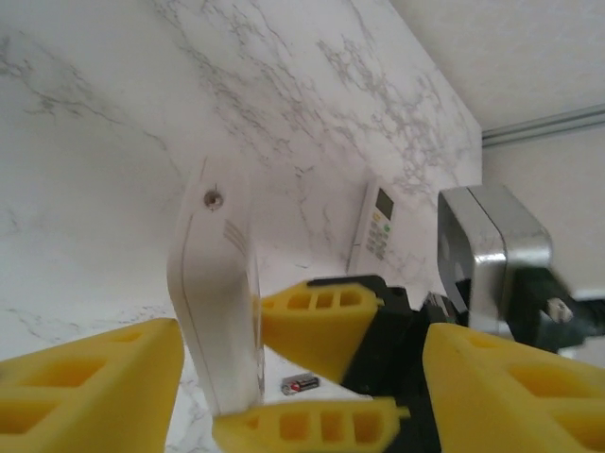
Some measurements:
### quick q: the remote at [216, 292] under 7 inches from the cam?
Yes.

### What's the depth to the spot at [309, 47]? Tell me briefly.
The depth is 15.0 inches.

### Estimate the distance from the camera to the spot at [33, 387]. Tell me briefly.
I'd estimate 2.4 inches.

